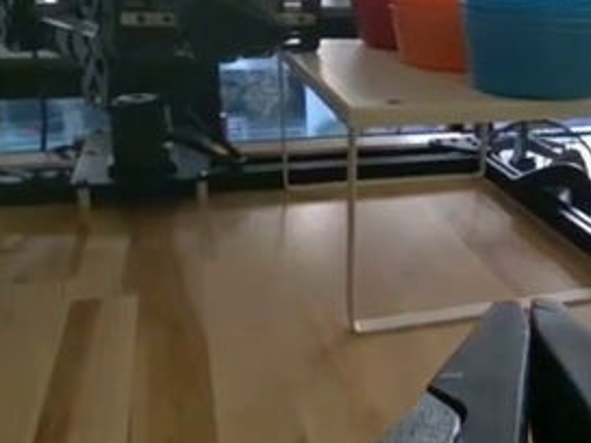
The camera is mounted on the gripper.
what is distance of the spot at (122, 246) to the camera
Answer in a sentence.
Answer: The spot at (122, 246) sits 644 millimeters from the camera.
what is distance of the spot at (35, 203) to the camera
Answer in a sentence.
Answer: The spot at (35, 203) sits 750 millimeters from the camera.
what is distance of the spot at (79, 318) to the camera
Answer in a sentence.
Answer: The spot at (79, 318) sits 530 millimeters from the camera.
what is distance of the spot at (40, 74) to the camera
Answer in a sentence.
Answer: The spot at (40, 74) sits 1112 millimeters from the camera.
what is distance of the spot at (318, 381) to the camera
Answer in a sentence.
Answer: The spot at (318, 381) sits 438 millimeters from the camera.
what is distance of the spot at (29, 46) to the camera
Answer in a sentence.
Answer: The spot at (29, 46) sits 858 millimeters from the camera.
